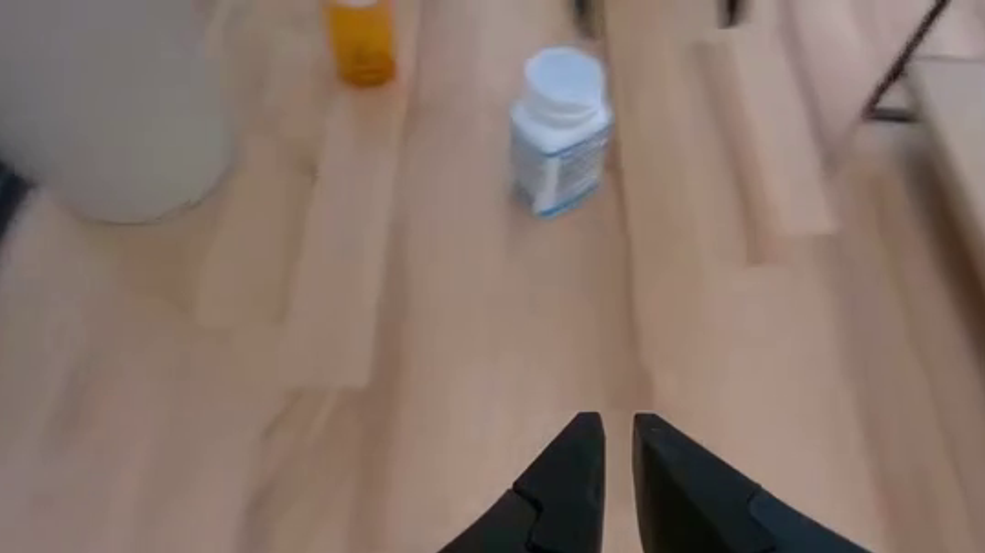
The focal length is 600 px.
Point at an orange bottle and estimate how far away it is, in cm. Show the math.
Pixel: (361, 28)
Endpoints: (332, 43), (394, 43)
Apparent size = 394 - 332 = 62 px
Real size ≈ 3.7 cm
Depth = focal length · real size / apparent size = 600 · 3.7 / 62 = 35.8 cm
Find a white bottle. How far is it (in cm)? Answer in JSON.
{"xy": [561, 112], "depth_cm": 28.9}
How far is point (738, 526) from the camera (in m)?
0.065
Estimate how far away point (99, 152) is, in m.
0.284
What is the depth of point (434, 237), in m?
0.337
